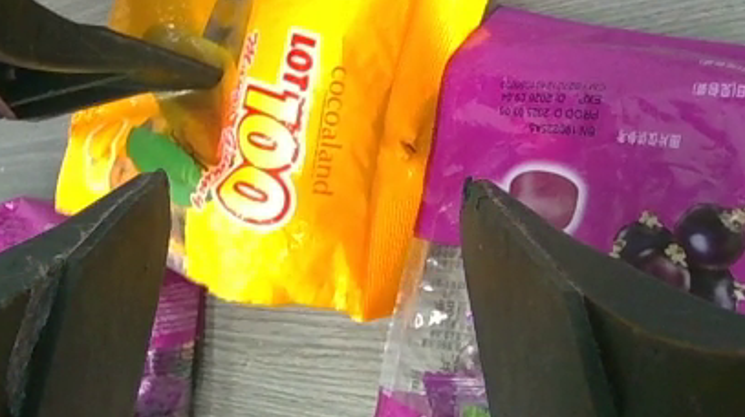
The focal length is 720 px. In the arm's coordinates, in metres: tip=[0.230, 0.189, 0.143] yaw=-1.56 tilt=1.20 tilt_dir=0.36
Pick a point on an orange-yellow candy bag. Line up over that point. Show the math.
Orange-yellow candy bag: at (334, 39)
Going straight down, the gripper lands at: (561, 221)
Gap right in the picture ≈ -0.047 m
Gap up in the picture ≈ 0.059 m
Picture right, in the arm's axes = (cos(yaw), sin(yaw)) = (cos(-1.56), sin(-1.56)) = (0.011, -1.000)
Picture up, in the arm's axes = (-sin(yaw), cos(yaw)) = (1.000, 0.011)
Move = gap right · picture right + gap up · picture up = -0.047 · (0.011, -1.000) + 0.059 · (1.000, 0.011) = (0.058, 0.048) m
Goal = tip + move = (0.230, 0.189) + (0.058, 0.048) = (0.288, 0.237) m
Length of the move = √(0.058² + 0.048²) = 0.075 m
Lined up to begin with (within 0.02 m)? 0.075 ≥ 0.02, so no
